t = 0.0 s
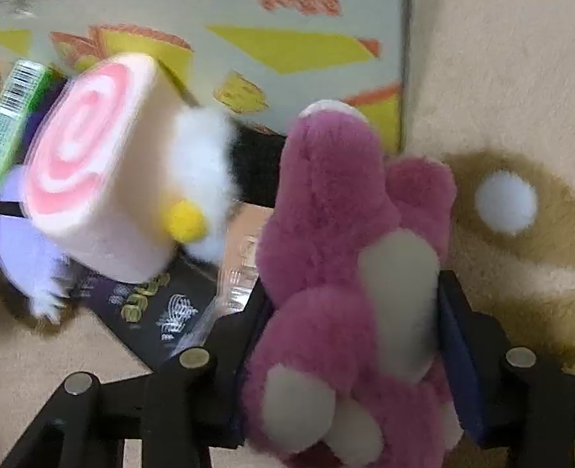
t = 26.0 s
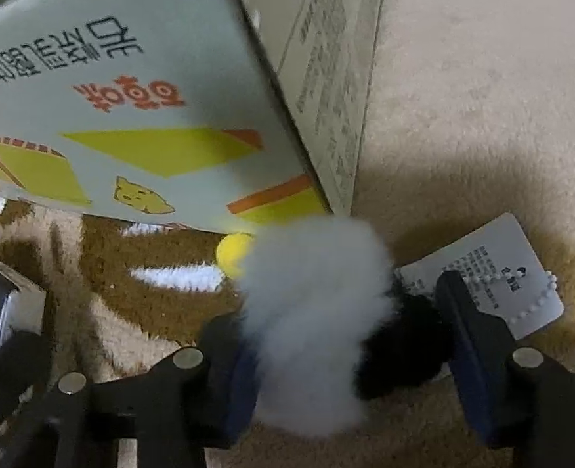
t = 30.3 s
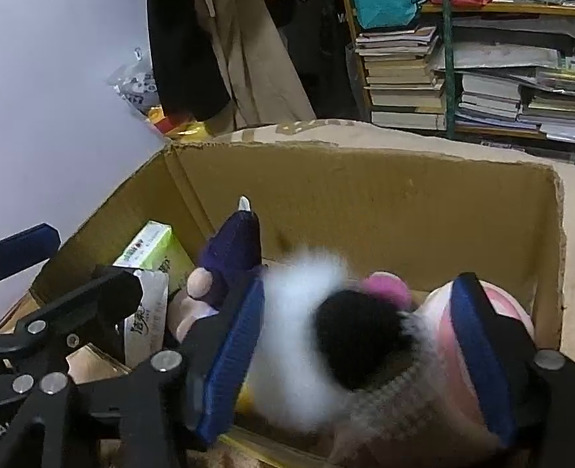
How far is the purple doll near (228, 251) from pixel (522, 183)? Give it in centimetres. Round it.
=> Somewhere around 14 cm.
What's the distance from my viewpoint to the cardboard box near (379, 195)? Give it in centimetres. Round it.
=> Approximately 21 cm.
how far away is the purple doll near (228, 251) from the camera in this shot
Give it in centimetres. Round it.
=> 19 cm or so.
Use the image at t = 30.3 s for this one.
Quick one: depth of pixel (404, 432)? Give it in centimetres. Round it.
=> Close to 12 cm.
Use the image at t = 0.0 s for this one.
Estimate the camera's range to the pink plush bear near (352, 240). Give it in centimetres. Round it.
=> That's 10 cm.
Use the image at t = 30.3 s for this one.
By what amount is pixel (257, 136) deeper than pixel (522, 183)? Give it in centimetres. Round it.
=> by 37 cm
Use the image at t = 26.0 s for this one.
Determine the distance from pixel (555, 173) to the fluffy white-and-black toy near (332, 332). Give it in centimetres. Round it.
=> It comes to 10 cm.
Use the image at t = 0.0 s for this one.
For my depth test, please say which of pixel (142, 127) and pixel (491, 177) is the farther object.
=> Pixel (491, 177).
